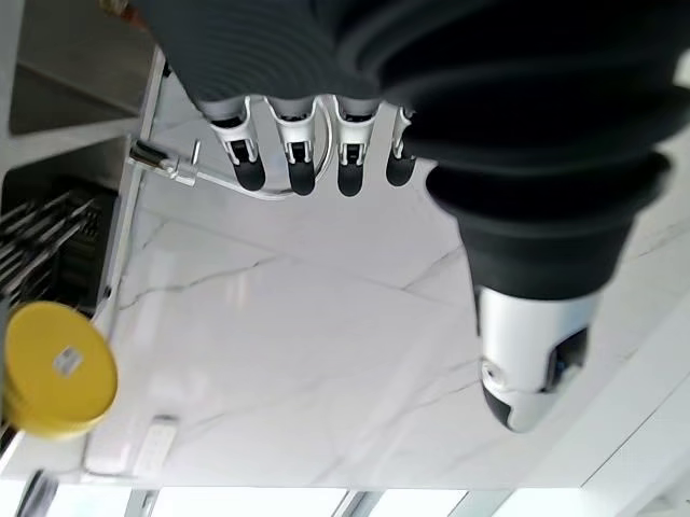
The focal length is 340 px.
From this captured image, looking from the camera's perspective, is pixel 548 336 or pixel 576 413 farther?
pixel 576 413

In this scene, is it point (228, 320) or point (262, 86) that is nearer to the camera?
point (262, 86)

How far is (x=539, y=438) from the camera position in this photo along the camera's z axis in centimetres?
144.1

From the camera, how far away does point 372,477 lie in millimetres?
1246

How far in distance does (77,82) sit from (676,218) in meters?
1.494

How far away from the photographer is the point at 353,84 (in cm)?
7.4

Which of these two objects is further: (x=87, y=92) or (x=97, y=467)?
(x=97, y=467)

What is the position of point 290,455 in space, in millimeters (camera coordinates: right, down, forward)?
(-188, 574, 1068)

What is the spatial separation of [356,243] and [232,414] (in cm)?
58.8

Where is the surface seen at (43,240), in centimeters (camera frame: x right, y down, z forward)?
(-32.8, -3.7, 36.0)

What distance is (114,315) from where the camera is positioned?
71.6cm

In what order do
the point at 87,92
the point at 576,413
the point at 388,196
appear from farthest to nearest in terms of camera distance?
the point at 576,413
the point at 388,196
the point at 87,92

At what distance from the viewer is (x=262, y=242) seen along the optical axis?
728 millimetres

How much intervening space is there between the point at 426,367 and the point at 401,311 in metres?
0.246

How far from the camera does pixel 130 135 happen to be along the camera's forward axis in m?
0.463

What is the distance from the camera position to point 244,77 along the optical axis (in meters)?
0.079

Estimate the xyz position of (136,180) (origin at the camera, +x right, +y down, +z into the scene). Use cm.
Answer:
(-37.4, -16.6, 59.3)

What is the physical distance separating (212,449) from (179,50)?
3.657 feet

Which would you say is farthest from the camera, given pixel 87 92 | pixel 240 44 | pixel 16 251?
pixel 87 92

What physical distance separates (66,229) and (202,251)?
0.982ft

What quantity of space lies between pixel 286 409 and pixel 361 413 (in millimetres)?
244

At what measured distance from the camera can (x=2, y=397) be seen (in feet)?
1.096

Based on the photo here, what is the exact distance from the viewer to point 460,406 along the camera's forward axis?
1.180m
